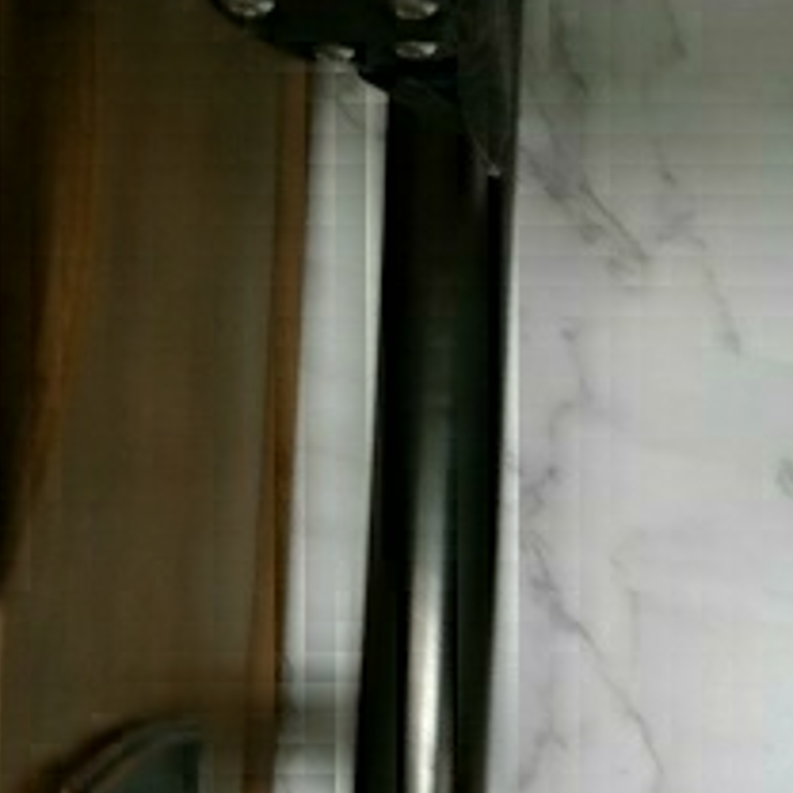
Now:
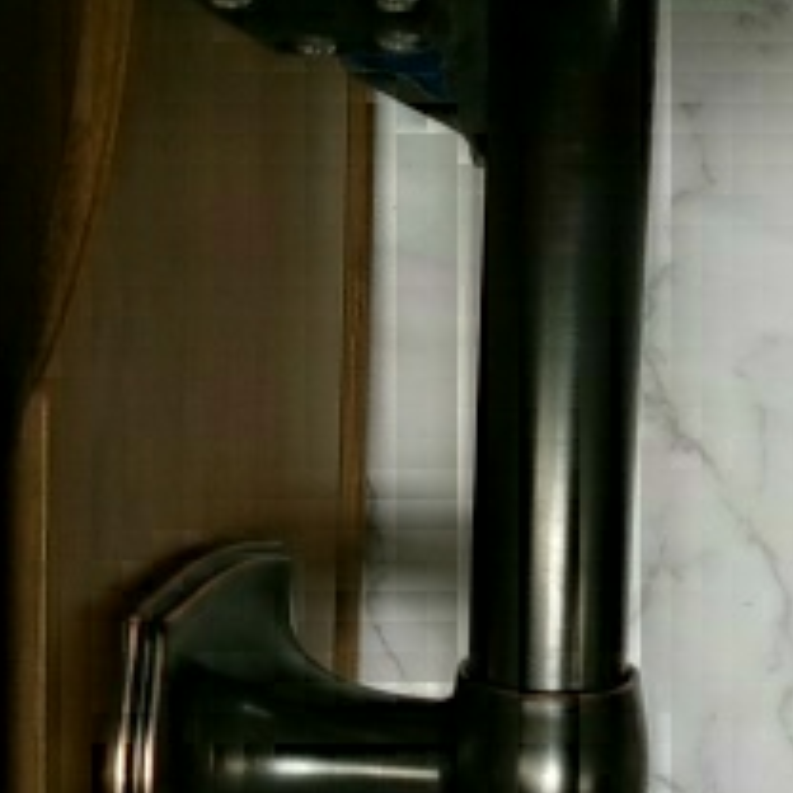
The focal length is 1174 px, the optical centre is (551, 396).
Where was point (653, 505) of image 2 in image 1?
[539, 681]
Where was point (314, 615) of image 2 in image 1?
[222, 792]
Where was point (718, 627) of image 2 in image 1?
[596, 792]
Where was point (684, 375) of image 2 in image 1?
[565, 565]
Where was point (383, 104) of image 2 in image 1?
[307, 328]
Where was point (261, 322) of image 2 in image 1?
[193, 526]
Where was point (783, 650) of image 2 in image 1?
out of view
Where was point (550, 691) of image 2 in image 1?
out of view
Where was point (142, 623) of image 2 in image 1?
out of view
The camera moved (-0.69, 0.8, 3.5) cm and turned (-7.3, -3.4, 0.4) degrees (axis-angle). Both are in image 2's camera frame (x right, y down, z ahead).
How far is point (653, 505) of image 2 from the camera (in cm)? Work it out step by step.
Same point in image 1: (539, 681)
Lens distortion: small
With the camera's turn undone = (539, 681) rotated by (7.3, 3.4, -0.4) degrees = (610, 527)
Parallax in x = 610 - 653 = -43 px
Pixels from centre = 610 - 551 = 59 px
Depth = (focal length * move right - pixels from centre * move ahead) / parallax = (1174 * (-0.69) - 59 * 3.5) / (-43) = (-810.06 - 206.5) / (-43) = -1016.56 / (-43) = 23.6 cm
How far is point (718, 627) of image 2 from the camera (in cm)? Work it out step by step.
Same point in image 1: (596, 792)
Lens distortion: small
With the camera's turn undone = (596, 792) rotated by (7.3, 3.4, -0.4) degrees = (666, 632)
Parallax in x = 666 - 718 = -52 px
Pixels from centre = 666 - 551 = 115 px
Depth = (focal length * move right - pixels from centre * move ahead) / parallax = (1174 * (-0.69) - 115 * 3.5) / (-52) = (-810.06 - 402.5) / (-52) = -1212.56 / (-52) = 23.3 cm
